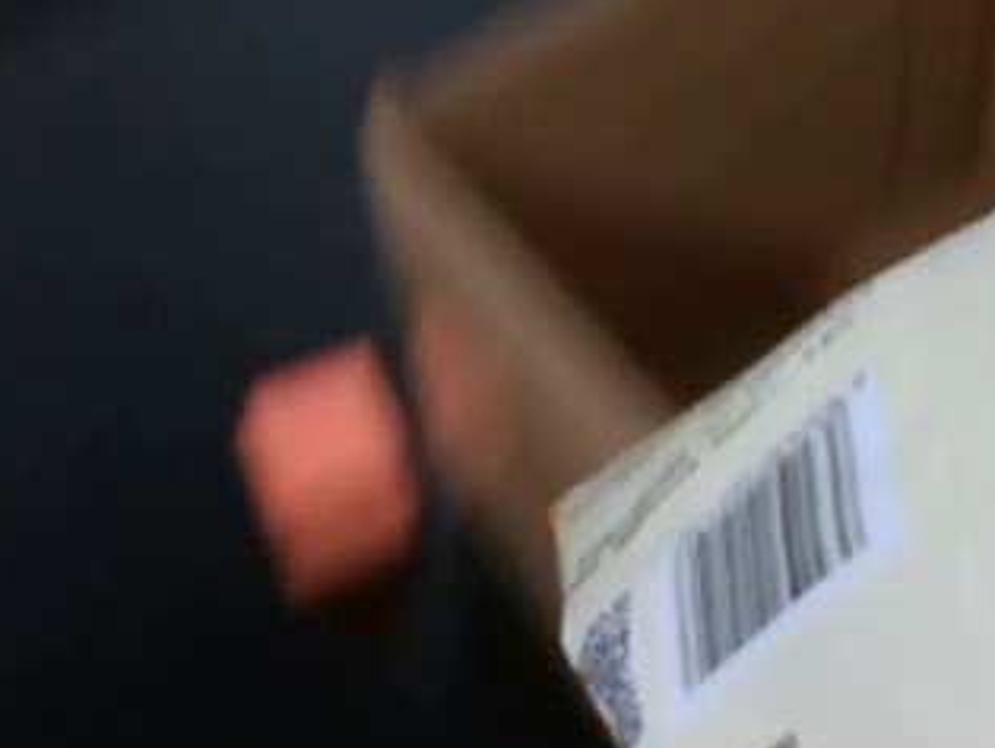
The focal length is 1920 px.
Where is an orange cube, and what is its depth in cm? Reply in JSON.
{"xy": [321, 442], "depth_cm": 53.9}
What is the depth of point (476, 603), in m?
0.544
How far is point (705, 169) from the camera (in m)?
0.551
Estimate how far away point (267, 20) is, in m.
0.671
